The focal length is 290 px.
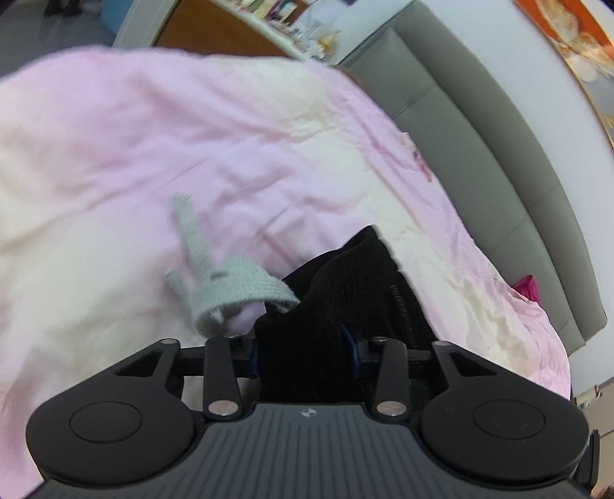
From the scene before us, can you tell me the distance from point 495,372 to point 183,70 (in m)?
0.342

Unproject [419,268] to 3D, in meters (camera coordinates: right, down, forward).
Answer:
(0.178, 0.019, 0.428)

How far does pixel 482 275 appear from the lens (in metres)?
0.581

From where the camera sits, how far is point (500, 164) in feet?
2.906

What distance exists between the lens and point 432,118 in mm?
885

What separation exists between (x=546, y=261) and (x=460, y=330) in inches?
36.38

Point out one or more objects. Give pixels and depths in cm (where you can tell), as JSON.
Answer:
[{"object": "grey padded headboard", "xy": [499, 161], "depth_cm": 88.5}, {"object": "pink quilt", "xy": [153, 153], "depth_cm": 17.7}, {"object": "grey drawstring", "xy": [226, 286]}, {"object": "wooden desk", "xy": [215, 27], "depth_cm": 78.8}]

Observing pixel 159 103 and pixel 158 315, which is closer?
pixel 158 315

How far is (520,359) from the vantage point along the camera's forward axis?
0.531 m

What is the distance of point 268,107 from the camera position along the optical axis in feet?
1.069

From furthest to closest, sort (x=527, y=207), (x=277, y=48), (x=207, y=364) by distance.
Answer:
(x=527, y=207), (x=277, y=48), (x=207, y=364)

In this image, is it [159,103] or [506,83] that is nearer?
[159,103]

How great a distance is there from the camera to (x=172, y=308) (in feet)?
0.462

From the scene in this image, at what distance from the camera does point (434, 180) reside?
848mm

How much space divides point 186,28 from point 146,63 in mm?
1035

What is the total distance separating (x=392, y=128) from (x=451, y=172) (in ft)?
1.201

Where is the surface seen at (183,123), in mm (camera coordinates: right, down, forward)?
(-105, -113, 208)

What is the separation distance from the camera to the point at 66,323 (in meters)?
0.092
